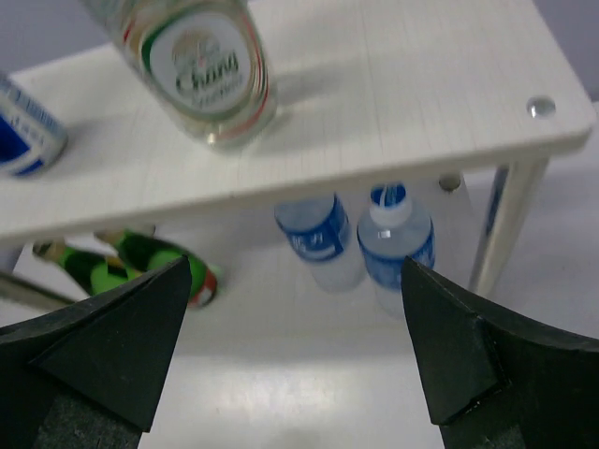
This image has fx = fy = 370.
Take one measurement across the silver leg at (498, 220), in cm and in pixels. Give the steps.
Real size ≈ 2.3 cm
Opposite edges: (487, 216), (519, 229)
Size in the image = √((519 − 487)² + (229 − 216)²) = 35 px
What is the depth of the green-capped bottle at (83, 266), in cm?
42.3
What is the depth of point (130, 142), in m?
0.250
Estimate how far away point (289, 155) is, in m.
0.203
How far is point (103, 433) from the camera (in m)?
0.089
